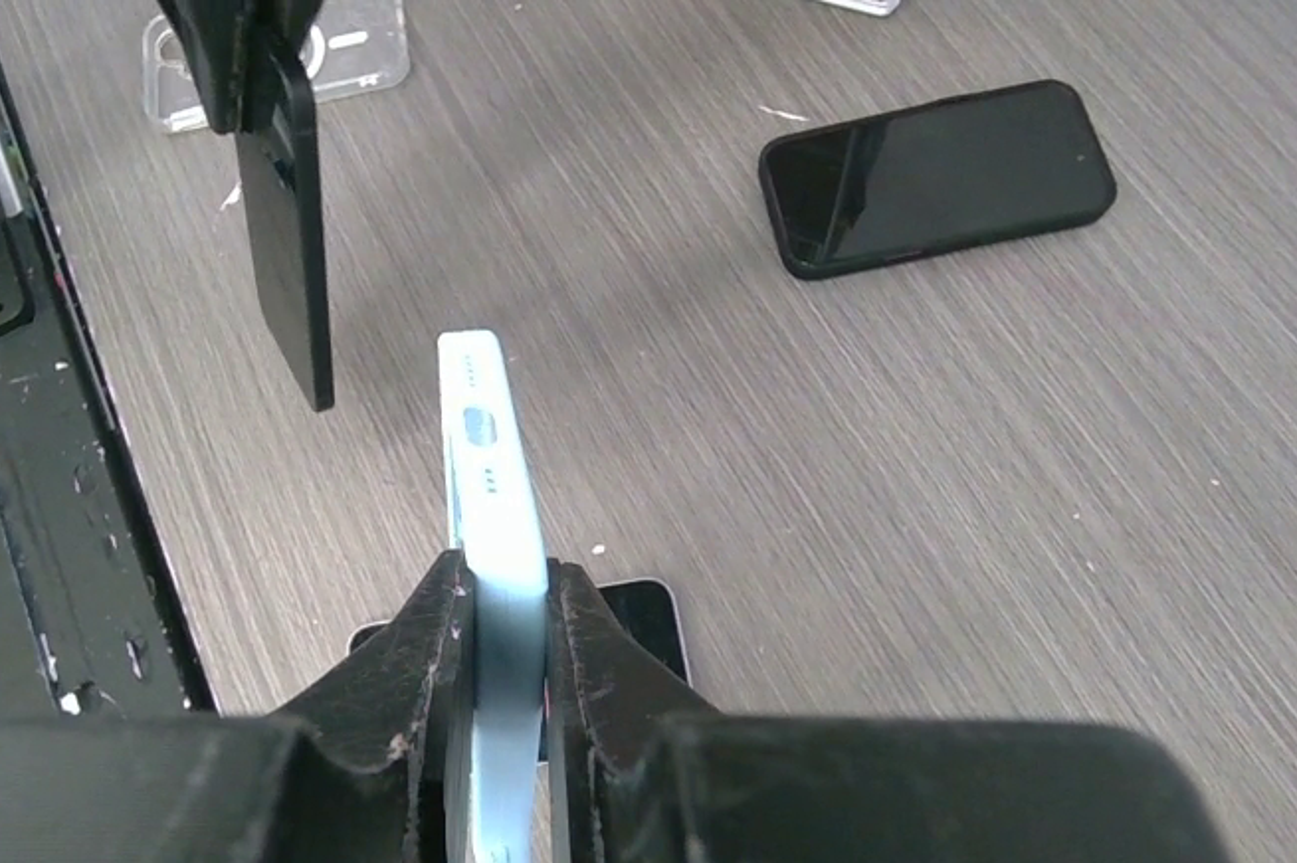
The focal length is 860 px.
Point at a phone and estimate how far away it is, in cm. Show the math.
Location: (959, 173)
Endpoints: (769, 212), (1100, 144)
Apparent size = √((1100 − 769)² + (212 − 144)²) = 338 px
Real size ≈ 15.5 cm
Depth = focal length × real size ÷ apparent size = 860 × 15.5 ÷ 338 = 39.4 cm
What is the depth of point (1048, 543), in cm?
36.1
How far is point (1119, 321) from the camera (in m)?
0.381
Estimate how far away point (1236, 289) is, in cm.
37.8
